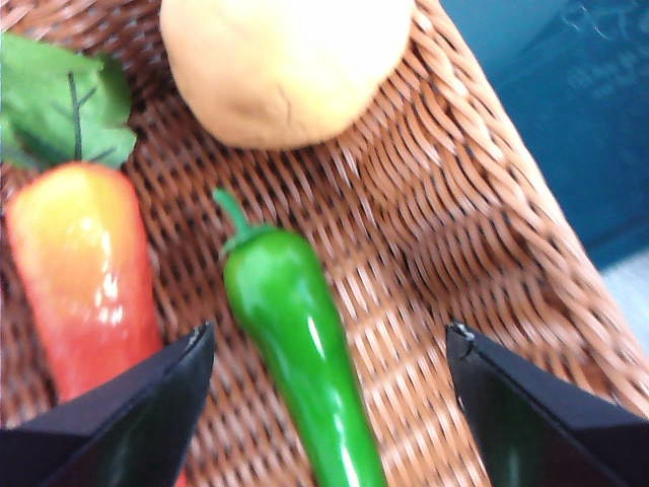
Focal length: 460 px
Which way, and how far, should the hand shift sideways to be centered on the red-orange vegetable at (82, 275)?
75 mm left or so.
What's the fingertip-to-target distance if the target is the pepper at (295, 355)?
It's 21 mm.
Compute the up-down displacement of the red-orange vegetable at (82, 275) from the gripper's pointing axis in the gripper frame.
Target offset 14 mm up.
